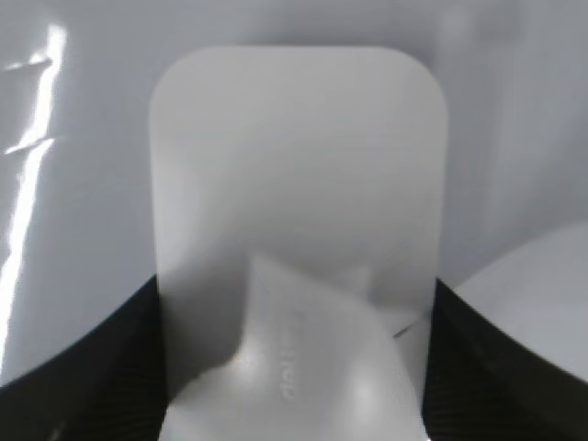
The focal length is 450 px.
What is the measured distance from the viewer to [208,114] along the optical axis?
0.298 ft

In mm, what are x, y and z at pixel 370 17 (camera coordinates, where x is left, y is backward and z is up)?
(-18, -111, 45)

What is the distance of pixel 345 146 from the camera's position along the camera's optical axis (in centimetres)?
9.1

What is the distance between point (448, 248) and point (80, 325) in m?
0.118

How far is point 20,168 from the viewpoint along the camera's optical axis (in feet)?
0.437

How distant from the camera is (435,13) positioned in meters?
0.109

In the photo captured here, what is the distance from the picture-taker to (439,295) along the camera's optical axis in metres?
0.100

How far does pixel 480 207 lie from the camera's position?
0.122 m

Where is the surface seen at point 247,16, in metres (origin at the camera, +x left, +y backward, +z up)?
(0.012, -0.113, 0.047)

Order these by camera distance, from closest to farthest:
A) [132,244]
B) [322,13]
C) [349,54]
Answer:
[349,54], [322,13], [132,244]

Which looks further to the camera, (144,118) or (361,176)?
(144,118)

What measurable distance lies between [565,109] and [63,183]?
137 millimetres

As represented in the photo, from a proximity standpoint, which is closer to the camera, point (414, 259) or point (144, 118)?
point (414, 259)

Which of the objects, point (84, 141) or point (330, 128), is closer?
point (330, 128)

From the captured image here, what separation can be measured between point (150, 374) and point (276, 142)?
5.5 centimetres

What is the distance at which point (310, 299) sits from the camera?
0.098 metres

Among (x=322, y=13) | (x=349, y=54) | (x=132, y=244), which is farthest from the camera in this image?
(x=132, y=244)

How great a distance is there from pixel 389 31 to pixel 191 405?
101mm

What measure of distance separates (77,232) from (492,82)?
0.124 meters

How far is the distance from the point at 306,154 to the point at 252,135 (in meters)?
0.012

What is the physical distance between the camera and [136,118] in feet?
0.410

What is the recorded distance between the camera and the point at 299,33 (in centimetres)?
11.4

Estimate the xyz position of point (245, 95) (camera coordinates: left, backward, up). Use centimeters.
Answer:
(1.0, -9.0, 2.2)
